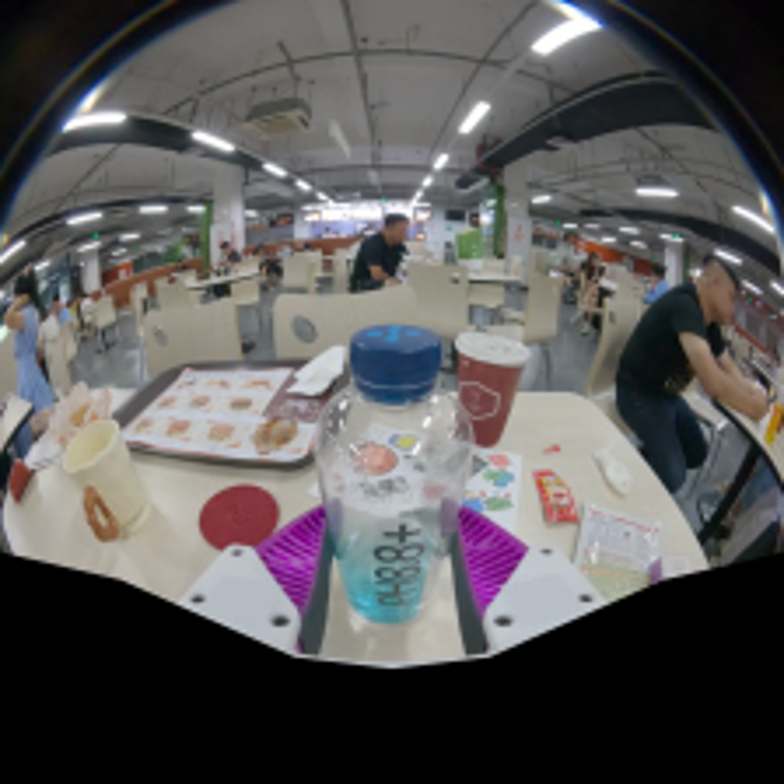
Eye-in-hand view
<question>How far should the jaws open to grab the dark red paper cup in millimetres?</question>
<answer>65</answer>
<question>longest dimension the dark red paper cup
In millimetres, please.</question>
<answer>140</answer>
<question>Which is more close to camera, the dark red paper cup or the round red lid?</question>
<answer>round red lid</answer>
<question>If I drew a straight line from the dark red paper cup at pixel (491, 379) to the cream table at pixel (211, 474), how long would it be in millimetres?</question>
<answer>346</answer>
